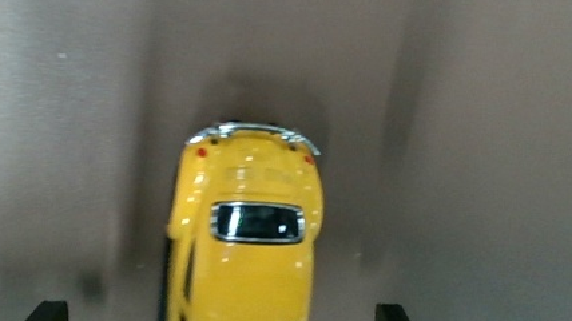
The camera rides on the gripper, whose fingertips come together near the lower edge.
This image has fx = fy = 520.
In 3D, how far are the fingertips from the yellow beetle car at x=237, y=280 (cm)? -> 3.5
